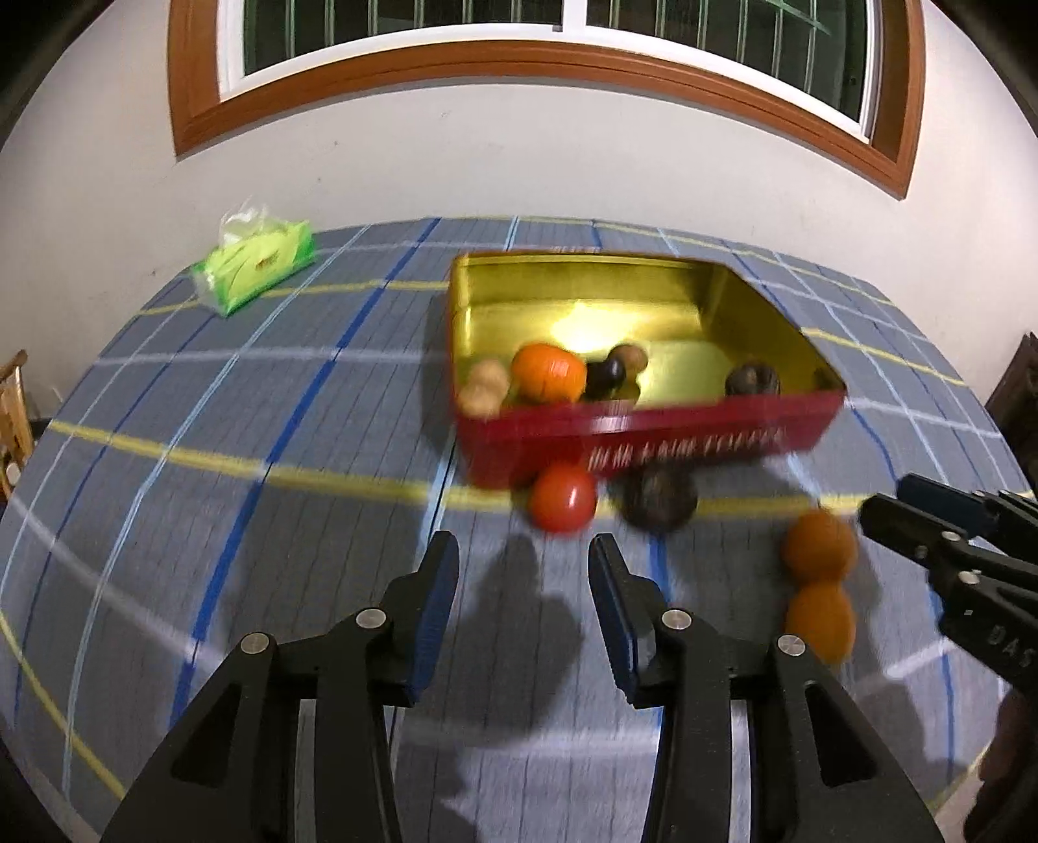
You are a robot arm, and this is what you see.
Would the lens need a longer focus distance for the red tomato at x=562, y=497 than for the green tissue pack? no
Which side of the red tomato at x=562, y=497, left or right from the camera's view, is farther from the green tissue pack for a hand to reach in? right
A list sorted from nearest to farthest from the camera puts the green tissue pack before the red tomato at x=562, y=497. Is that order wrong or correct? wrong
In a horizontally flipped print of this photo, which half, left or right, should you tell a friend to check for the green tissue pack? right
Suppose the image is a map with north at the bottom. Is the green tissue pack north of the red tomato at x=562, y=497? no
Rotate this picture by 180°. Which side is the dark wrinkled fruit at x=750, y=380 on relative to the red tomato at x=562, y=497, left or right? left
